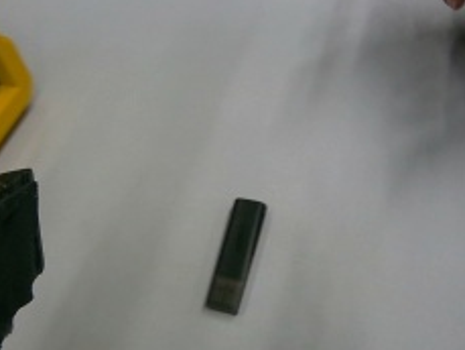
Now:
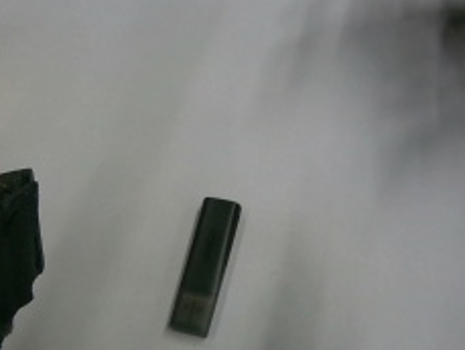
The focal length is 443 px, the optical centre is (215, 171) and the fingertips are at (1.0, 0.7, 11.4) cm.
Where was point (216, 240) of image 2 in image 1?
[245, 234]
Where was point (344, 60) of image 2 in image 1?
[360, 76]
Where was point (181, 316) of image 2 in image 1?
[216, 297]
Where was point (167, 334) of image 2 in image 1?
[204, 312]
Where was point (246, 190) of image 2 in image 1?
[271, 191]
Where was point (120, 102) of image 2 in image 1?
[160, 118]
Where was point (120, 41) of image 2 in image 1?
[160, 64]
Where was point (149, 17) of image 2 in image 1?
[186, 41]
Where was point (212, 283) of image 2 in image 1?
[241, 270]
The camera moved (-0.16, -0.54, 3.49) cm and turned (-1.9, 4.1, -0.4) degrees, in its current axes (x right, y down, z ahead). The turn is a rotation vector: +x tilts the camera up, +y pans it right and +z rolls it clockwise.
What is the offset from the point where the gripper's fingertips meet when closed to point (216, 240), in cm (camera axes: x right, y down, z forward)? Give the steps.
In image 1: (245, 234)
Lens distortion: small
With the camera's turn undone = (245, 234) rotated by (1.9, -4.1, 0.4) degrees = (213, 219)
Parallax in y = 219 - 240 = -21 px
Pixels from centre = 219 - 171 = 48 px
Depth = (focal length × move down - pixels from centre × move ahead) / parallax = (443 × (-0.54) - 48 × 3.49) / (-21) = (-239.22 - 167.52) / (-21) = -406.74 / (-21) = 19.4 cm
Right of the camera = (x - centre x) × depth / focal length = (216 - 215) × 19.4 / 443 = 0.0 cm
Down from the camera = (y - centre y) × depth / focal length = (240 - 171) × 19.4 / 443 = 3.0 cm
Offset = (right, down, depth) - fingertips = (0.0, 3.0, 19.4) - (1.0, 0.7, 11.4) = (-1.0, 2.3, 8.0) cm
Is that point where the fingertips would close? no
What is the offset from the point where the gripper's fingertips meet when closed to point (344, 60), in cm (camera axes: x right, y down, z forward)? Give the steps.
In image 1: (360, 76)
Lens distortion: small
With the camera's turn undone = (360, 76) rotated by (1.9, -4.1, 0.4) degrees = (327, 64)
Parallax in x = 327 - 344 = -17 px
Pixels from centre = 327 - 215 = 112 px
Depth = (focal length × move right - pixels from centre × move ahead) / parallax = (443 × (-0.16) - 112 × 3.49) / (-17) = (-70.88 - 390.88) / (-17) = -461.76 / (-17) = 27.2 cm
Right of the camera = (x - centre x) × depth / focal length = (344 - 215) × 27.2 / 443 = 7.9 cm
Down from the camera = (y - centre y) × depth / focal length = (60 - 171) × 27.2 / 443 = -6.8 cm
Offset = (right, down, depth) - fingertips = (7.9, -6.8, 27.2) - (1.0, 0.7, 11.4) = (6.9, -7.5, 15.8) cm
Is that point where the fingertips would close? no
